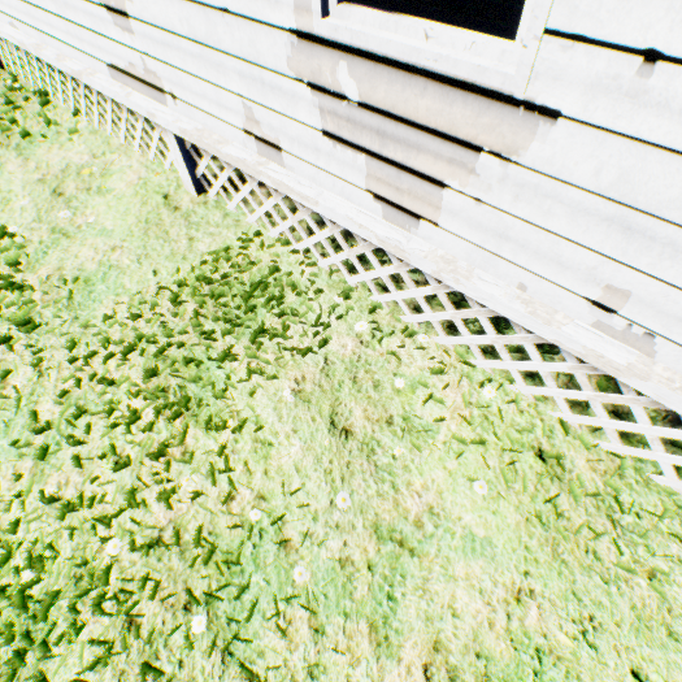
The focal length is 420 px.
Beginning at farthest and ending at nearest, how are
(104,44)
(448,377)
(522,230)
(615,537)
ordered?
(104,44) → (448,377) → (615,537) → (522,230)

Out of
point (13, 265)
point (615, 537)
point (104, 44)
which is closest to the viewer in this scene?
point (615, 537)

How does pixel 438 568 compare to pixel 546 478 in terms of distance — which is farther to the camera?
pixel 546 478

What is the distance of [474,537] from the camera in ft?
7.85

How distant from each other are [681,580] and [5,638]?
3.46 metres

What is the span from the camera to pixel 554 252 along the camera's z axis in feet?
6.03

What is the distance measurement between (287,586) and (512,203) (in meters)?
2.25

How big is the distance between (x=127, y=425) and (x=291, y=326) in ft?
4.27

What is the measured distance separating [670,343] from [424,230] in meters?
1.22

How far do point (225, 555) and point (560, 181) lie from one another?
8.12 ft

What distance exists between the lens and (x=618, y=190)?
4.89 feet

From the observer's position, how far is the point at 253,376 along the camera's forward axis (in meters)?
2.94

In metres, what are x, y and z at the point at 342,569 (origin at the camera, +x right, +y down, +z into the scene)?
(0.00, 1.26, 2.35)

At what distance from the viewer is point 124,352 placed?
3055 mm

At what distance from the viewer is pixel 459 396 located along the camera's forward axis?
9.33 feet

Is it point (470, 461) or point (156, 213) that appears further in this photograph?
point (156, 213)

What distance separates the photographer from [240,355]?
9.99 ft

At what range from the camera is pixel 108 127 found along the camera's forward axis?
4.77 m

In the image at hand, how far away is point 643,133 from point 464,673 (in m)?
2.45

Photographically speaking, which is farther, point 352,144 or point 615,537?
point 615,537

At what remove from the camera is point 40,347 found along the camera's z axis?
313 centimetres

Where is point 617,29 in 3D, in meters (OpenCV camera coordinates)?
(0.81, -0.91, 1.20)

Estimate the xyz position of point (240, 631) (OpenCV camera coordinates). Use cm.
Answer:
(-52, 150, 219)
